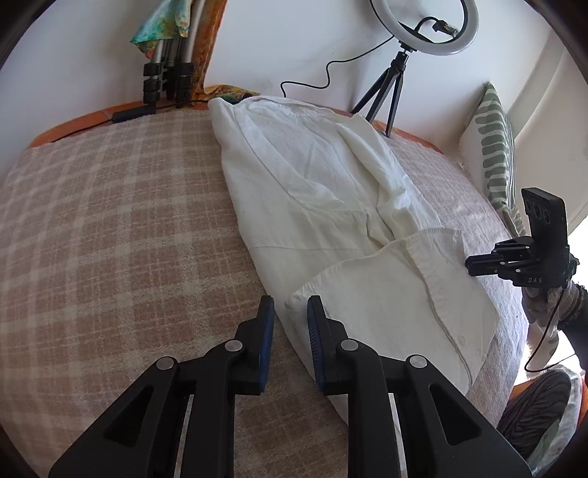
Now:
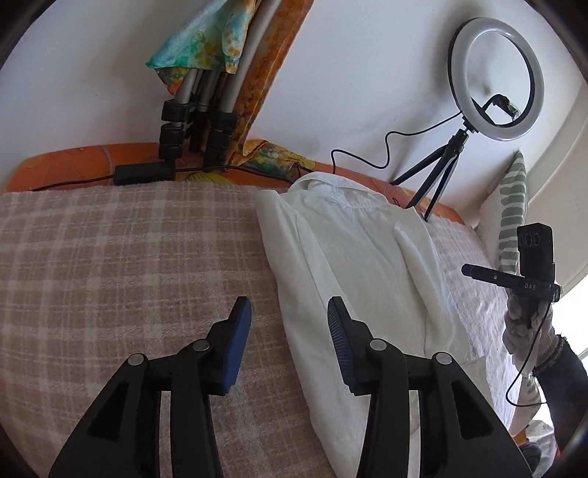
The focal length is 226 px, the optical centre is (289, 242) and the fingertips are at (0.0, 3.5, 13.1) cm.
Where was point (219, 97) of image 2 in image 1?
[181, 55]
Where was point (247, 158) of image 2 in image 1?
[210, 96]
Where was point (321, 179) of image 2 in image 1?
[267, 98]
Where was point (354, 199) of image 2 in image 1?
[299, 111]
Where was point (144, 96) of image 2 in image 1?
[130, 68]
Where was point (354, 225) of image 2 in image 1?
[297, 124]
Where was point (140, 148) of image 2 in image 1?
[130, 104]
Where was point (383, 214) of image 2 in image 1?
[328, 119]
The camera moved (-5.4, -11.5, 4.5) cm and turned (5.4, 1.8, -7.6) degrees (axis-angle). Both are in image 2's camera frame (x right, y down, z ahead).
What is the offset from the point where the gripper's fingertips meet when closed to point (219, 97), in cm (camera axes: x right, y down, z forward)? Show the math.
Match in image 1: (181, 55)
Lens distortion: too large to triangulate
Depth by eye: about 16.9 cm
Right of the camera: about -6.4 cm
Down from the camera: about -13.3 cm
Offset = (right, down, depth) - fingertips = (-6.4, -13.3, 16.9) - (0.0, 3.5, 13.1) = (-6.4, -16.8, 3.8) cm
Between the fingers? no
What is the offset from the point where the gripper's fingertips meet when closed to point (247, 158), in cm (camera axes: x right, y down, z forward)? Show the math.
Match in image 1: (210, 96)
Lens distortion: too large to triangulate
Depth by eye: about 24.8 cm
Right of the camera: about -4.9 cm
Down from the camera: about -9.8 cm
Offset = (right, down, depth) - fingertips = (-4.9, -9.8, 24.8) - (0.0, 3.5, 13.1) = (-4.9, -13.3, 11.7) cm
Between the fingers? no
